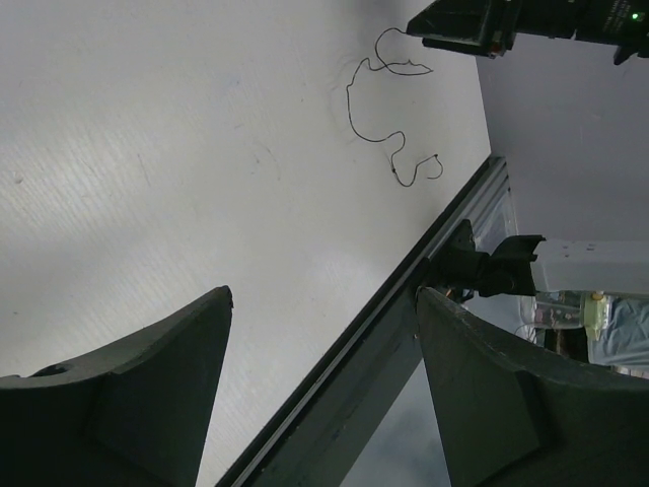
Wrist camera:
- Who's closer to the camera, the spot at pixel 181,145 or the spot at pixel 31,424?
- Comparing the spot at pixel 181,145 and the spot at pixel 31,424, the smaller distance from the camera belongs to the spot at pixel 31,424.
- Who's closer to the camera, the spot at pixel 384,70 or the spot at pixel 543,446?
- Comparing the spot at pixel 384,70 and the spot at pixel 543,446, the smaller distance from the camera belongs to the spot at pixel 543,446.
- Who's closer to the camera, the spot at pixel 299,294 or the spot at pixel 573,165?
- Comparing the spot at pixel 299,294 and the spot at pixel 573,165, the smaller distance from the camera belongs to the spot at pixel 299,294.
